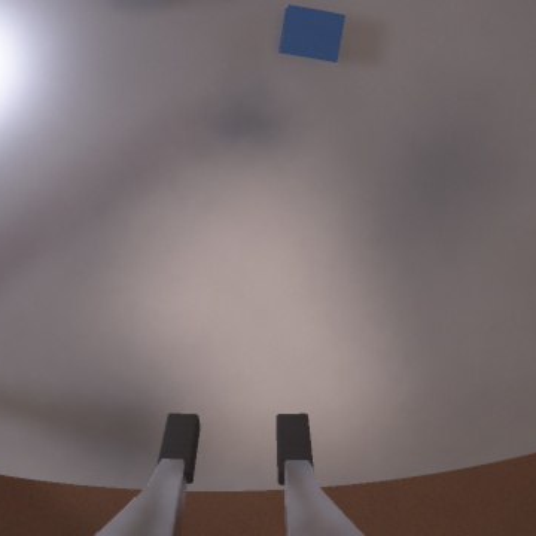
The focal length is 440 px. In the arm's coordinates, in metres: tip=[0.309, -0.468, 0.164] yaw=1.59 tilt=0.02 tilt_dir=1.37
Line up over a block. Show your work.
Block: at (311, 33)
Going straight down, the gripper lands at: (245, 206)
Gap right in the picture ~ 0.040 m
Gap up in the picture ~ 0.116 m
Picture right, in the arm's axes = (cos(yaw), sin(yaw)) = (cos(1.59), sin(1.59)) = (-0.019, 1.000)
Picture up, in the arm's axes = (-sin(yaw), cos(yaw)) = (-1.000, -0.019)
Move = gap right * picture right + gap up * picture up = 0.040 * (-0.019, 1.000) + 0.116 * (-1.000, -0.019) = (-0.117, 0.038) m
Target = tip + move = (0.309, -0.468) + (-0.117, 0.038) = (0.192, -0.430) m
Distance to move = sqrt((-0.117)**2 + 0.038**2) = 0.123 m
Lined up to begin with (within 0.02 m)? 0.123 >= 0.02, so no
